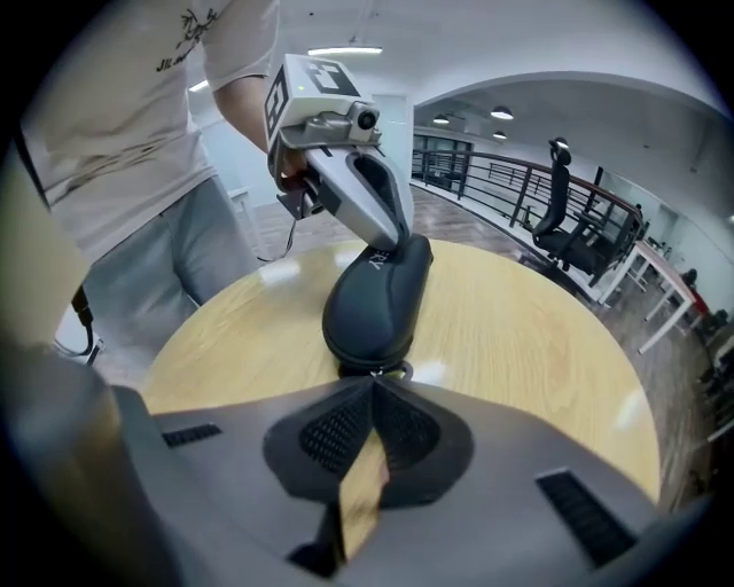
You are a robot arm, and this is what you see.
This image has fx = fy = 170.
depth of pixel (451, 209)
Give it in millimetres. Reply in plain English. 2691mm, roughly.
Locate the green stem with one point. I'd need a view that shows the green stem, and this one doesn't.
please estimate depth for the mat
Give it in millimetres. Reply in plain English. I'd need a view that shows the mat, and this one doesn't.
Where in the image can you see the case? (373, 299)
